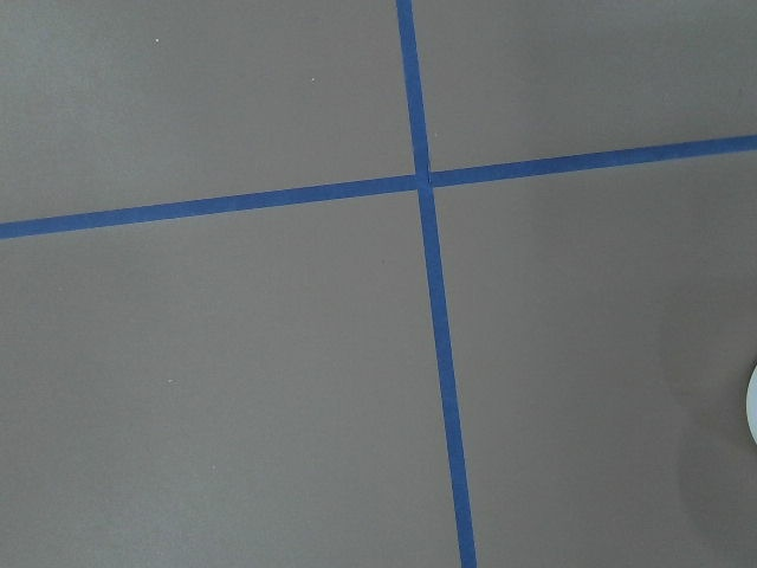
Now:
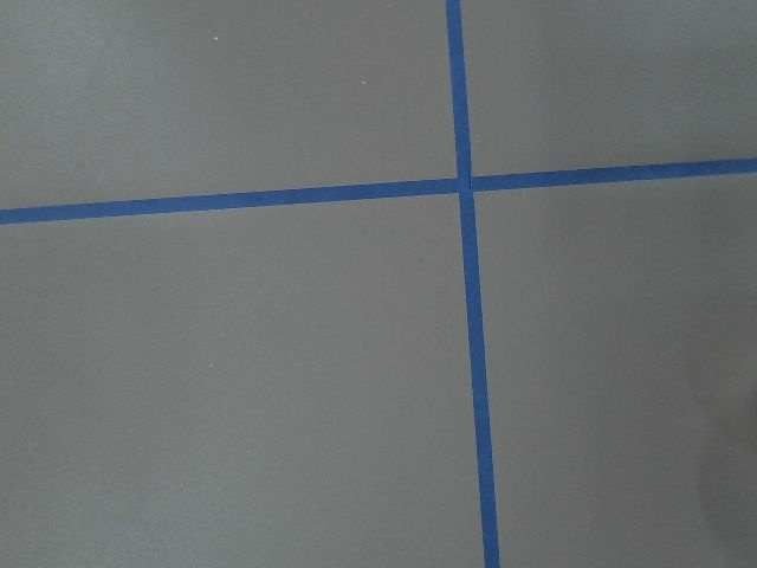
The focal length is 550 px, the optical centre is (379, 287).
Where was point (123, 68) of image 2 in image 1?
[63, 75]
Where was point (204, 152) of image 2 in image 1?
[151, 159]
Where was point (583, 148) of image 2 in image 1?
[545, 137]
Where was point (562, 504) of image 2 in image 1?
[538, 506]
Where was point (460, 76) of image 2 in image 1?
[414, 67]
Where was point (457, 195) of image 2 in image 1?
[416, 192]
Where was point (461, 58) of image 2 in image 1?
[414, 48]
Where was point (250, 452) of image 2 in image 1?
[215, 468]
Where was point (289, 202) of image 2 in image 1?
[242, 208]
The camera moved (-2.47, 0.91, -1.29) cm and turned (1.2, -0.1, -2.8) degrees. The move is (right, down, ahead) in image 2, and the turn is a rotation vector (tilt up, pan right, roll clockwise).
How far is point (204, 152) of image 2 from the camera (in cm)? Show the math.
Match in image 1: (151, 159)
Lens distortion: small
With the camera's turn undone = (151, 159) rotated by (-1.2, 0.1, 2.8) degrees = (159, 160)
Shift in x = 159 − 204 = -45 px
Pixels from centre = 159 − 379 = -220 px
Depth = (focal length × move right − pixels from centre × move ahead) ÷ shift = (550 × (-2.47) − (-220) × (-1.29)) ÷ (-45) = (-1358.5 − 283.8) ÷ (-45) = -1642.3 ÷ (-45) = 36.5 cm
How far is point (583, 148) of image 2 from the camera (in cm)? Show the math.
Match in image 1: (545, 137)
Lens distortion: small
With the camera's turn undone = (545, 137) rotated by (-1.2, 0.1, 2.8) degrees = (552, 157)
Shift in x = 552 − 583 = -31 px
Pixels from centre = 552 − 379 = 173 px
Depth = (focal length × move right − pixels from centre × move ahead) ÷ shift = (550 × (-2.47) − 173 × (-1.29)) ÷ (-31) = (-1358.5 − (-223.17)) ÷ (-31) = -1135.33 ÷ (-31) = 36.6 cm
